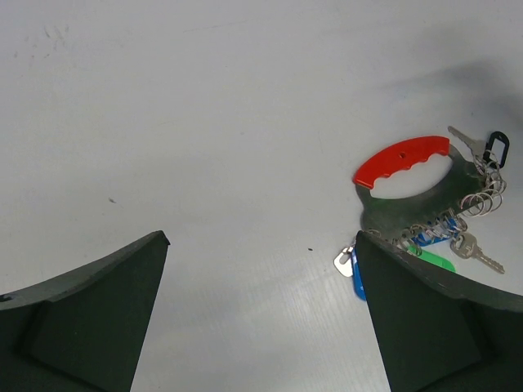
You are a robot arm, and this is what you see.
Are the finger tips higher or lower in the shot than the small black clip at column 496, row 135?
lower

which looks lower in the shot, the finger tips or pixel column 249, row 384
pixel column 249, row 384

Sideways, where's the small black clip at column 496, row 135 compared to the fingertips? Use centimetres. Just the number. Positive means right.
+25

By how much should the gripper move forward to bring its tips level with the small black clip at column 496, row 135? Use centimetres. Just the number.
19

